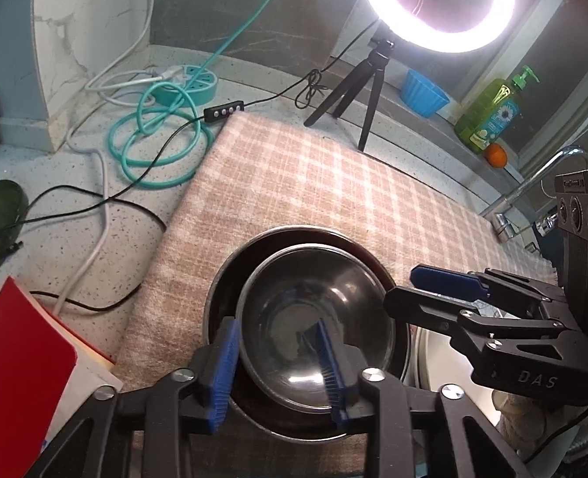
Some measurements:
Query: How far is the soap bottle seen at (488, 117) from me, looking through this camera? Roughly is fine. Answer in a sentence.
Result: The z-distance from the camera to the soap bottle seen at (488, 117) is 45 cm.
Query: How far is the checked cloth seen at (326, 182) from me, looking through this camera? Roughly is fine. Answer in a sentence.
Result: The z-distance from the camera to the checked cloth seen at (326, 182) is 33 cm.
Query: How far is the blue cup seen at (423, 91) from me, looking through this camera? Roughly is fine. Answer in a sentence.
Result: The z-distance from the camera to the blue cup seen at (423, 91) is 45 cm.
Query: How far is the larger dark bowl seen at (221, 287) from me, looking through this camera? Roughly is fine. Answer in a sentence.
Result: The z-distance from the camera to the larger dark bowl seen at (221, 287) is 15 cm.
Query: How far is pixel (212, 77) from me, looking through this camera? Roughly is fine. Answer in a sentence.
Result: The z-distance from the camera to pixel (212, 77) is 40 cm.
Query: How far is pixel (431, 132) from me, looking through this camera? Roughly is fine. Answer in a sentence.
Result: The z-distance from the camera to pixel (431, 132) is 51 cm.
